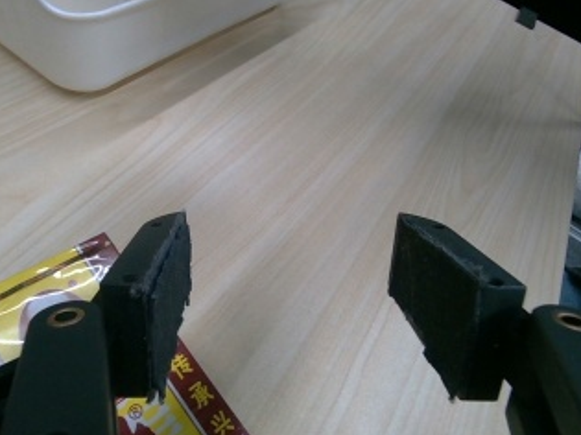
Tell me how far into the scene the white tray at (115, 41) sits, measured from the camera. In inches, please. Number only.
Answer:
7.6
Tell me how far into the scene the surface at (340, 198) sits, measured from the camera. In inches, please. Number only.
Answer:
8.9
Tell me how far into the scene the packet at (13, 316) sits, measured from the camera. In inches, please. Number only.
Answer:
4.7
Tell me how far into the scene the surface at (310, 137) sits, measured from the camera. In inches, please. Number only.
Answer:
9.7
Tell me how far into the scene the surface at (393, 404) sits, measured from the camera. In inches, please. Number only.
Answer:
6.7
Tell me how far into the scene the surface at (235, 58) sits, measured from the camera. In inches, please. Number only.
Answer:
10.6
